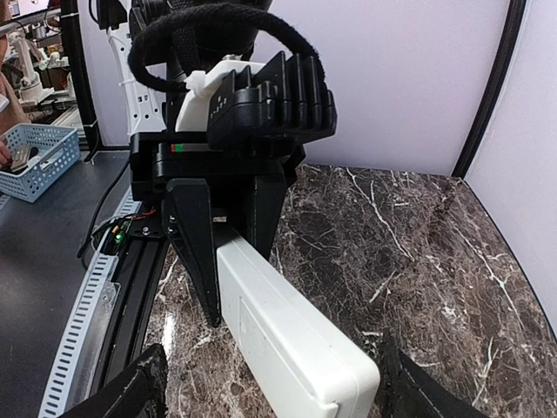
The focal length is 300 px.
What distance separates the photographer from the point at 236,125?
0.280 feet

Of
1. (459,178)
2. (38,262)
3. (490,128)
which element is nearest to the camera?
(38,262)

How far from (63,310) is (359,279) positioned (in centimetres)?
46.3

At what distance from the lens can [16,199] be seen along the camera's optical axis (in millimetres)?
523

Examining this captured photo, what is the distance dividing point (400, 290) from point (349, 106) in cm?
42.4

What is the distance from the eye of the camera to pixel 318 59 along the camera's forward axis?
0.090 meters

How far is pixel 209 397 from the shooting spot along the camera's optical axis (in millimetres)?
303

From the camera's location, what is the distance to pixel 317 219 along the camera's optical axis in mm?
546

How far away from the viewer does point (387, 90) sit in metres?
0.617

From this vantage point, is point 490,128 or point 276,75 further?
point 490,128

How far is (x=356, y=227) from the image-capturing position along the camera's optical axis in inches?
21.17

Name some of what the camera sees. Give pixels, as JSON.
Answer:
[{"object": "blue basket", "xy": [35, 152]}]

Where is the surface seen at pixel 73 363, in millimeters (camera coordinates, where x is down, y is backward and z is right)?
(205, -301, -262)

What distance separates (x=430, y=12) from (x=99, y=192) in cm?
81.4

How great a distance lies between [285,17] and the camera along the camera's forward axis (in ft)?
1.684

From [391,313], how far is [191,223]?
14.75 inches

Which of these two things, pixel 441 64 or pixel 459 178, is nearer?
pixel 441 64

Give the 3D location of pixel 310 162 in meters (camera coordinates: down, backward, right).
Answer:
(-0.119, -0.743, 0.101)
